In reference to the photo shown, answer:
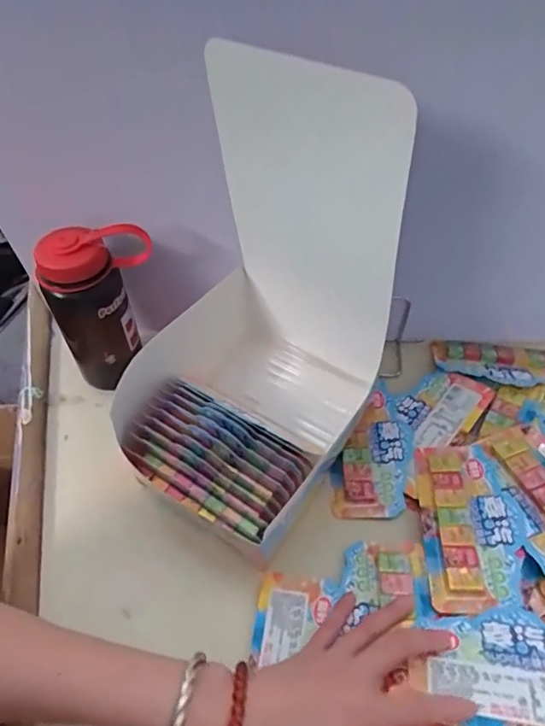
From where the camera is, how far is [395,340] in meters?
0.559

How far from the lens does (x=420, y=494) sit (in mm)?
447

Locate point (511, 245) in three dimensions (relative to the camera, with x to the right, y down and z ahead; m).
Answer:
(0.238, -0.117, 0.503)

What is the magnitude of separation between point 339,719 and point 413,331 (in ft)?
1.218

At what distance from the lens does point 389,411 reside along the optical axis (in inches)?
19.92

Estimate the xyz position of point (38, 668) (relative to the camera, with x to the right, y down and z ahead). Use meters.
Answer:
(-0.134, 0.175, 0.288)

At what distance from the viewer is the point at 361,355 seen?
1.668 feet

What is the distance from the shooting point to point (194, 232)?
454 mm

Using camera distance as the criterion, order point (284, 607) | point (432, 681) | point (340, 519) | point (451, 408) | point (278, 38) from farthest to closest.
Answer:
point (451, 408) → point (340, 519) → point (284, 607) → point (432, 681) → point (278, 38)

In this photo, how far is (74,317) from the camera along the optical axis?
0.457m

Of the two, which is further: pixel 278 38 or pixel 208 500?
pixel 208 500

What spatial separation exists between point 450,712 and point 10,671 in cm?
26.6

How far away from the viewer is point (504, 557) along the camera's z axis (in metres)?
0.396

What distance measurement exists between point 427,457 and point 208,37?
14.94 inches

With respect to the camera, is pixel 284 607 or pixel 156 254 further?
pixel 156 254

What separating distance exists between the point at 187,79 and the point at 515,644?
410 millimetres

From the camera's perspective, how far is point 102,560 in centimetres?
41.6

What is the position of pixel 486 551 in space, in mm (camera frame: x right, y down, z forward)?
(170, 150, 400)

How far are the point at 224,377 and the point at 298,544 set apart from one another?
0.177 metres

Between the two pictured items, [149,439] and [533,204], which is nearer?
[149,439]

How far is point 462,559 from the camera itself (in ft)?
1.292

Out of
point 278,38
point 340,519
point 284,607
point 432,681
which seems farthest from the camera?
point 340,519

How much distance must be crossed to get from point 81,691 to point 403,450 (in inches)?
12.53
